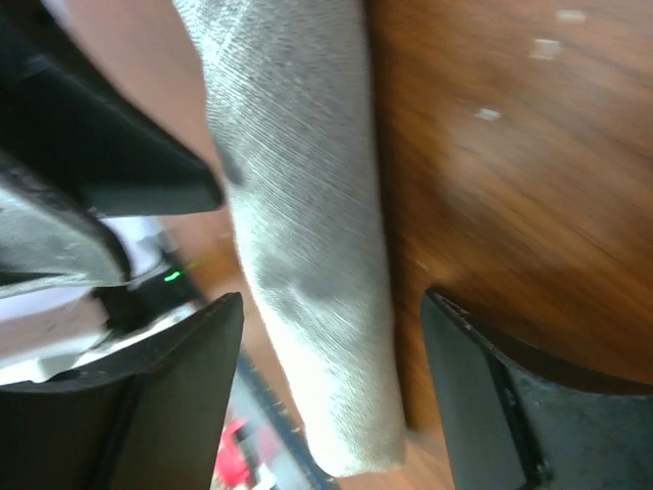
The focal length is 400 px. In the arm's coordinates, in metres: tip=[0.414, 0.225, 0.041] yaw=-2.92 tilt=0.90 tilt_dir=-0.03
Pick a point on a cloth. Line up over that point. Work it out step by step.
Cloth: pixel (287, 70)
Spot straight below the gripper: (330, 299)
Offset right in the picture ~ -0.013 m
Offset up in the picture ~ 0.079 m
Picture right, in the arm's axes = (cos(yaw), sin(yaw)) = (cos(-2.92), sin(-2.92)) = (-0.976, -0.220)
Picture up, in the arm's axes = (-sin(yaw), cos(yaw)) = (0.220, -0.976)
Move = offset right * picture right + offset up * picture up = -0.013 * (-0.976, -0.220) + 0.079 * (0.220, -0.976) = (0.030, -0.074) m
Target = tip + move = (0.414, 0.225) + (0.030, -0.074) = (0.444, 0.151) m
Length of the move = sqrt(0.030**2 + (-0.074)**2) = 0.080 m
Lined up before the move (within 0.02 m)? 0.080 >= 0.02, so no
